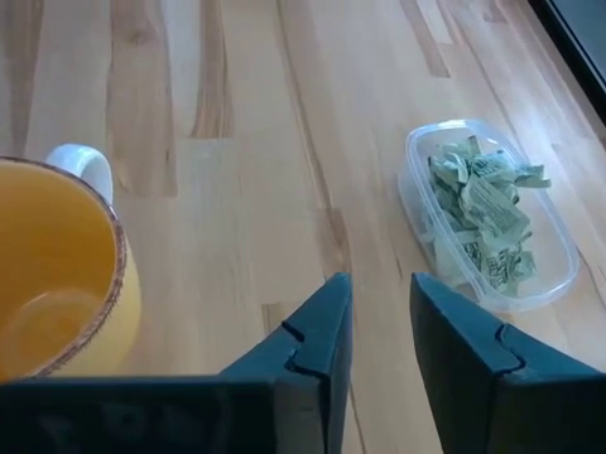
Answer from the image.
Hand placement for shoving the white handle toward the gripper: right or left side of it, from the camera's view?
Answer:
left
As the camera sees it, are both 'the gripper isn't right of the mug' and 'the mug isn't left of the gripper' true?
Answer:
no
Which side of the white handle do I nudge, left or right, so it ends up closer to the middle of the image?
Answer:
left
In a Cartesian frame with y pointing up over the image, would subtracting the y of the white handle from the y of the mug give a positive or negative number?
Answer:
negative
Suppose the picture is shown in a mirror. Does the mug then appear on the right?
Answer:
yes
